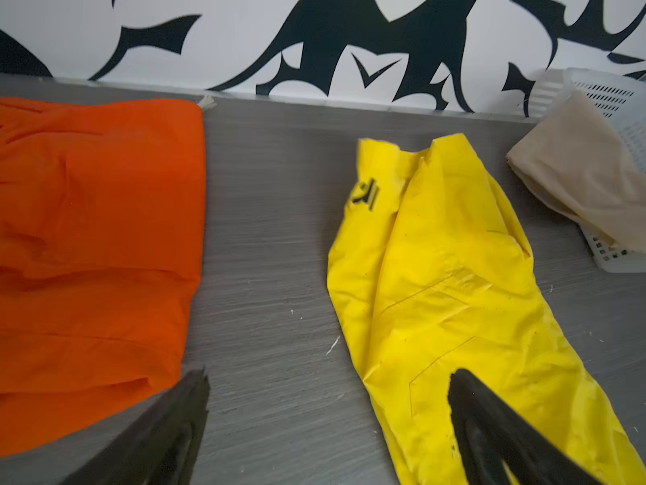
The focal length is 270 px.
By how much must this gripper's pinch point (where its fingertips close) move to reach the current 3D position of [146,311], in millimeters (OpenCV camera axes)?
(-151, 7, 139)

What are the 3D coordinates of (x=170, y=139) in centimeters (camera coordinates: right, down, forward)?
(-17.5, -11.1, 30.8)

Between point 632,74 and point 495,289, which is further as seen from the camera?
point 632,74

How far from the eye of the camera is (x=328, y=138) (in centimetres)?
40.7

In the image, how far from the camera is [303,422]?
266 mm

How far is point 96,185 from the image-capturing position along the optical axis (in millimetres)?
274

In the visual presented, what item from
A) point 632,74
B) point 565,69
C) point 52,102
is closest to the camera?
point 52,102

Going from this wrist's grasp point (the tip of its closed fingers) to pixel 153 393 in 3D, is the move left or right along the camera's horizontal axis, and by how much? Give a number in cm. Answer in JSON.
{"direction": "left", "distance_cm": 13.7}

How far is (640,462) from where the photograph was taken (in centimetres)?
27.6

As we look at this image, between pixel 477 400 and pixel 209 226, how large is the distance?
29.9cm

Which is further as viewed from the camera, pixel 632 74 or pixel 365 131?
pixel 632 74

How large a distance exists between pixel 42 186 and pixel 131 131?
9.5 cm

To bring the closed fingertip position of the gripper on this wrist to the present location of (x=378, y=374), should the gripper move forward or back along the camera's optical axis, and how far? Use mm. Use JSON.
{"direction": "forward", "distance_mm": 182}

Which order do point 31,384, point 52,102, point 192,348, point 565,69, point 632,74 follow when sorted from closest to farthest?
point 31,384 < point 192,348 < point 52,102 < point 565,69 < point 632,74

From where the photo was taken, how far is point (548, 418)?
289mm

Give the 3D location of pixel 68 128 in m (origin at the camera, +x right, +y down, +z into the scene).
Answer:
(-0.273, -0.114, 0.288)

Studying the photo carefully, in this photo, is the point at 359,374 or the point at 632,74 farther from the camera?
the point at 632,74

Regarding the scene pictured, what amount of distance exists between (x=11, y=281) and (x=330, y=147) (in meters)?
0.358

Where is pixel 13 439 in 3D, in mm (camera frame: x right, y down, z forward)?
(-223, 132, 202)

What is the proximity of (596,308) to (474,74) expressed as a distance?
405 mm

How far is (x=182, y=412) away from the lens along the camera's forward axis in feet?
0.270

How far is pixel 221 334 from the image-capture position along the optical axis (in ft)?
0.907

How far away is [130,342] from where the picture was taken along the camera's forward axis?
21.9 cm

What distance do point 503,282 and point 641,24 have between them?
0.497 metres

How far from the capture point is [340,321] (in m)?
0.307

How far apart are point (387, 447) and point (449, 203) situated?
0.981 feet

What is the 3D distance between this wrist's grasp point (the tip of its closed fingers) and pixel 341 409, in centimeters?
21.4
